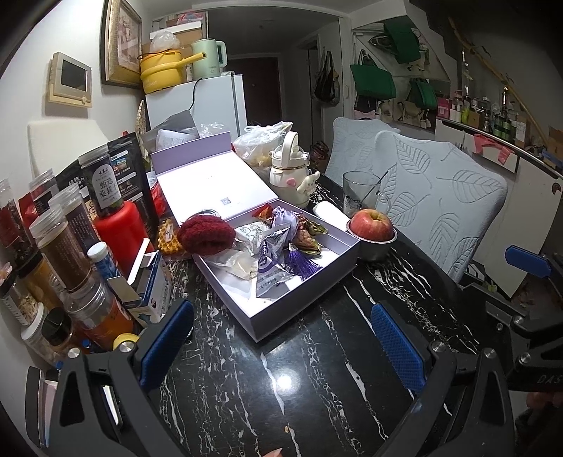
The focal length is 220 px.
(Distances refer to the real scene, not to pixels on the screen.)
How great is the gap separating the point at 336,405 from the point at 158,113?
4.068 feet

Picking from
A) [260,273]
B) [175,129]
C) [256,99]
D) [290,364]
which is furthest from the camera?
[256,99]

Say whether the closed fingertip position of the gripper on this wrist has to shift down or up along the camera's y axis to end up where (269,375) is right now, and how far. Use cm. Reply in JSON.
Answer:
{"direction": "down", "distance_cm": 13.5}

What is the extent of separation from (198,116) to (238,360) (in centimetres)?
108.4

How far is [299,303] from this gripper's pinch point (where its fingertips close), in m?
0.177

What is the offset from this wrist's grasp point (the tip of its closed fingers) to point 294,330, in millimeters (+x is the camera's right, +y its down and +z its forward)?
(20, 95, 150)

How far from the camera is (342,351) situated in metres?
0.247

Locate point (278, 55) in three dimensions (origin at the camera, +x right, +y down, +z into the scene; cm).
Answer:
(-3.9, -325.8, 282.4)

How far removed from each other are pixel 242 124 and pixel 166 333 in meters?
1.151

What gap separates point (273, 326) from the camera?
0.276 metres

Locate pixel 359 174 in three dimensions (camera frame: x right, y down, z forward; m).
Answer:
(0.185, -0.150, 0.471)

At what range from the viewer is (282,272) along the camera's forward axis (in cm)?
31.9

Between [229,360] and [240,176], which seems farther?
[240,176]

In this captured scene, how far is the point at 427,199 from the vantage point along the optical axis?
48.1 cm

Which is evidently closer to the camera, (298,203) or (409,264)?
(409,264)

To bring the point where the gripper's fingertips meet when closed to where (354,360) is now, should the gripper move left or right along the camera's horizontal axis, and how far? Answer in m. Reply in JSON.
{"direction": "right", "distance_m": 0.096}

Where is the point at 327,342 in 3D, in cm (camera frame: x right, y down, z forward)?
(6.3, 14.0, 26.2)

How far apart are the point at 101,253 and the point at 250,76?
3957 millimetres

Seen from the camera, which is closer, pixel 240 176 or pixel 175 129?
pixel 240 176

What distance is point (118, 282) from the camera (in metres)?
0.217

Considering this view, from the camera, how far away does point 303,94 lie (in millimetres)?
2787

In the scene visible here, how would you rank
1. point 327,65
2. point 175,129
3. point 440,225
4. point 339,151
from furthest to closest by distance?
point 327,65 > point 339,151 > point 175,129 > point 440,225

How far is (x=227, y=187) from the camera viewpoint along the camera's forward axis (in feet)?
1.550

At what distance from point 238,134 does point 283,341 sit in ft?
3.489

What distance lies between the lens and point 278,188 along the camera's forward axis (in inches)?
19.81

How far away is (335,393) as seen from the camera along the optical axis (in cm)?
20.1

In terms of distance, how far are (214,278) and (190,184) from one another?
0.865 ft
